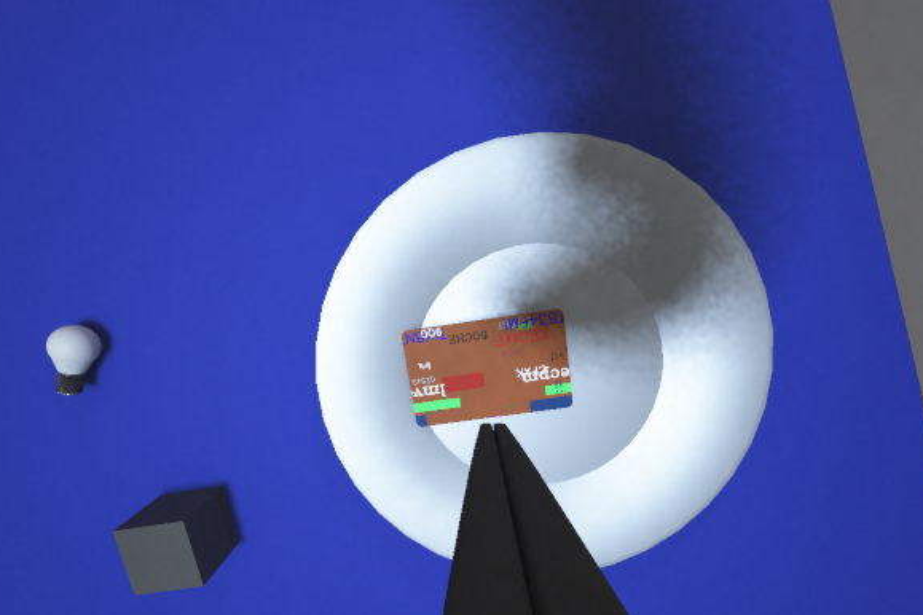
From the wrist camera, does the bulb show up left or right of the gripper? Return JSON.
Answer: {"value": "left"}
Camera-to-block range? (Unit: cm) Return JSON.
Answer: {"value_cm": 24.0}
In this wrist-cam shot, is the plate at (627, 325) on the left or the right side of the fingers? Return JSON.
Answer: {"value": "right"}
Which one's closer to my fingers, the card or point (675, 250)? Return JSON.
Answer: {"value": "card"}
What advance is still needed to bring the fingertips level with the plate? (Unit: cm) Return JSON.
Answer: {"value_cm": 11.7}
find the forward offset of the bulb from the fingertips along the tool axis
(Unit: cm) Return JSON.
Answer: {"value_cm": 10.8}
